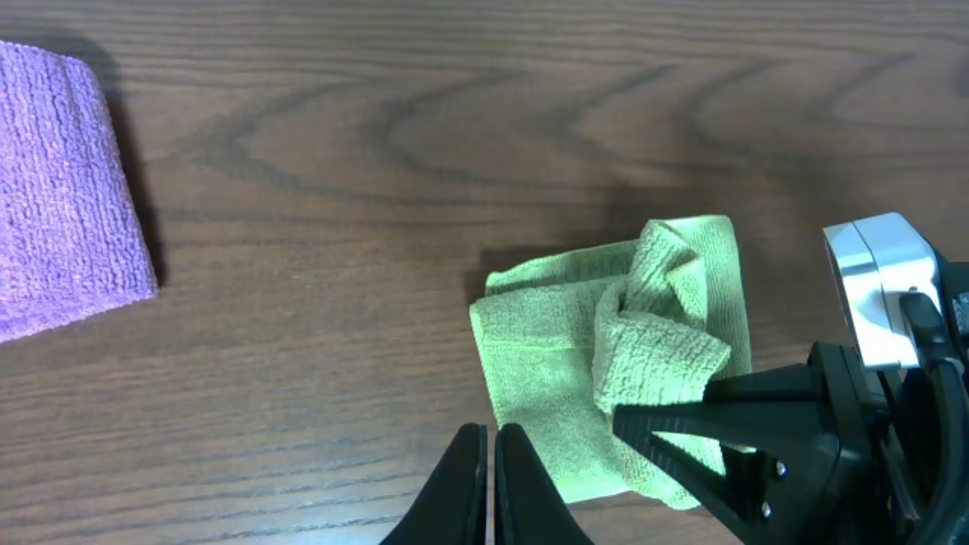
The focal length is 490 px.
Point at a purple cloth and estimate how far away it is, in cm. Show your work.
Position in the image: (76, 264)
Edges: (78, 61), (78, 318)
Span in pixels = 318 − 61 = 257 px
Actual span ≈ 13.0 cm
Distance = focal length × actual span / span in pixels = 490 × 13.0 / 257 = 24.8 cm
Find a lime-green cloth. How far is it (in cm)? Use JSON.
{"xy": [610, 323], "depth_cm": 21.7}
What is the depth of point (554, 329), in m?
0.27
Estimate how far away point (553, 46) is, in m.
0.32
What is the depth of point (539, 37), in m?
0.32
